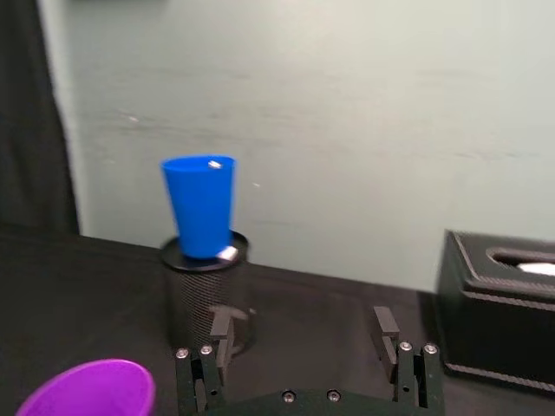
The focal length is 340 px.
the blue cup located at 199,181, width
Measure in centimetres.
Approximately 4.8 centimetres.
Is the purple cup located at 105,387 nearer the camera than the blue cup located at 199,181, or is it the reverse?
It looks like the purple cup is nearer.
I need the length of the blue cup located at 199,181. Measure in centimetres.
Probably 9.7 centimetres.
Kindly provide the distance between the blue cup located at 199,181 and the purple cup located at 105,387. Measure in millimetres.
Roughly 151 millimetres in a straight line.
